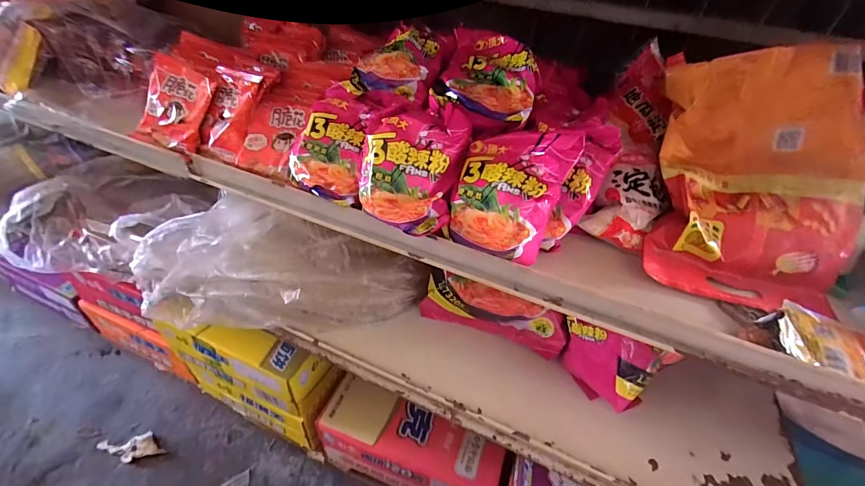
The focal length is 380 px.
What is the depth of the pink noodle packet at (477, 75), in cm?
46.4
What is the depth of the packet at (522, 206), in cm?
40.4
